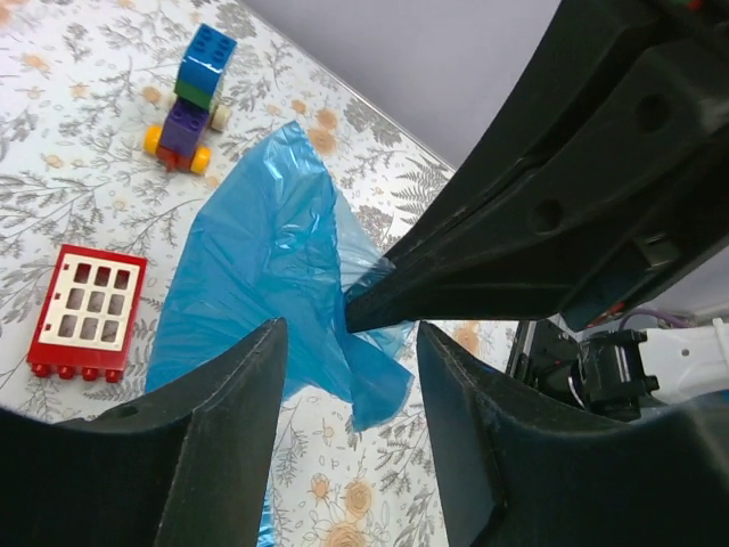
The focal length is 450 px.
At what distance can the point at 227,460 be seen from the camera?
0.266 feet

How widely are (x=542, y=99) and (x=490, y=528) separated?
4.04 inches

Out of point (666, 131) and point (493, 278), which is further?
point (493, 278)

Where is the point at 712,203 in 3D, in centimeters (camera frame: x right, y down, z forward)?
(9.6, -2.0, 11.9)

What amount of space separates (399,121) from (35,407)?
22.27 inches

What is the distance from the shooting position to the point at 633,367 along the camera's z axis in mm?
430

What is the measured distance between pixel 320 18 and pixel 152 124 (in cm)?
29.4

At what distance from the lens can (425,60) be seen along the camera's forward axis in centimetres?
59.7

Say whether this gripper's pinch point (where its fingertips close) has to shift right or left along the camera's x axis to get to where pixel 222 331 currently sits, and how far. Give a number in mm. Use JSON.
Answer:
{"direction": "left", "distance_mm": 47}

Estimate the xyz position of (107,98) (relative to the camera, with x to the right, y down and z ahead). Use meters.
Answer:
(-0.255, -0.184, 0.454)

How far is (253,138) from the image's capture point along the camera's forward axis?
1.691 ft

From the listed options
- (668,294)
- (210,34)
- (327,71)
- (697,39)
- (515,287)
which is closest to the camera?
(697,39)

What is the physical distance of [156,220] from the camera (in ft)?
1.40

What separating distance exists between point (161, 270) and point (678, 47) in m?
0.40

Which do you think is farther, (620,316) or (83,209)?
(83,209)

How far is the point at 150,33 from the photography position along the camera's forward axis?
509mm

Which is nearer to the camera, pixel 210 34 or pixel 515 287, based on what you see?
pixel 515 287

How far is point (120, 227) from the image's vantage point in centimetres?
40.8

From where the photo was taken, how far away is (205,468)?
0.229ft

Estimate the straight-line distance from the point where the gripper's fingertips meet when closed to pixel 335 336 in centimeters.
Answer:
1.4

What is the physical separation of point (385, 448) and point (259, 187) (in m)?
0.35

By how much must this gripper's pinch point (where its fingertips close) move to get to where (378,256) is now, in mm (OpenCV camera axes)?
(9, -25, 5)

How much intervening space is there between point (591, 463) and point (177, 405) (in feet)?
0.21

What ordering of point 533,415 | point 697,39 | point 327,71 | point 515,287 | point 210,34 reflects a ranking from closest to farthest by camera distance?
1. point 533,415
2. point 697,39
3. point 515,287
4. point 210,34
5. point 327,71

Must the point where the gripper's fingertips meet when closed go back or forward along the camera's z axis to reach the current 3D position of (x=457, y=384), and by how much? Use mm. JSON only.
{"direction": "back", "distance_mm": 59}

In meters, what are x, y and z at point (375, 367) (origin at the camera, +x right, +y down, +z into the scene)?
(0.007, 0.033, 0.167)

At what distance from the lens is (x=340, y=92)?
61.0cm
